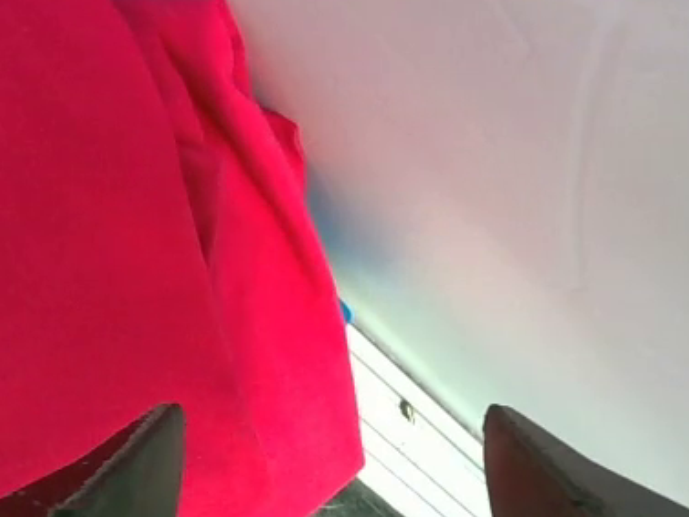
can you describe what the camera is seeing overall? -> a bright red piece of fabric with some folds fills the left side, next to a big smooth whitish surface on the right. between them near the bottom there's a strip of white boards with dark lines and a small dark spot. two dark gripper fingers poke in from the bottom corners.
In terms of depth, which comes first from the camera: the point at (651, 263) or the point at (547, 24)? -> The point at (547, 24).
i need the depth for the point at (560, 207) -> Approximately 17.1 centimetres.
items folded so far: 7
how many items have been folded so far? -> 7 items
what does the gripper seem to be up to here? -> probably handling some fabric
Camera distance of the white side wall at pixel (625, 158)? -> Approximately 14.5 centimetres.
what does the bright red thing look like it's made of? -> soft fabric
